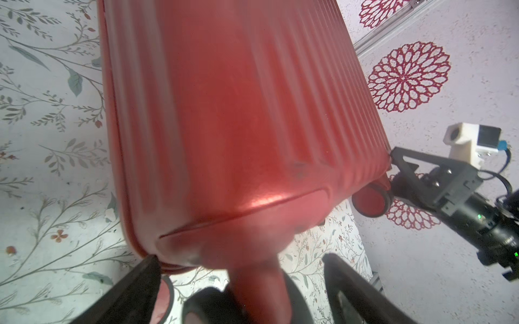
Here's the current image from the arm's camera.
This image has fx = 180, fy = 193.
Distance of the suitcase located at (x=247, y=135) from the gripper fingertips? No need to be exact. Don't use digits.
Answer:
Six centimetres.
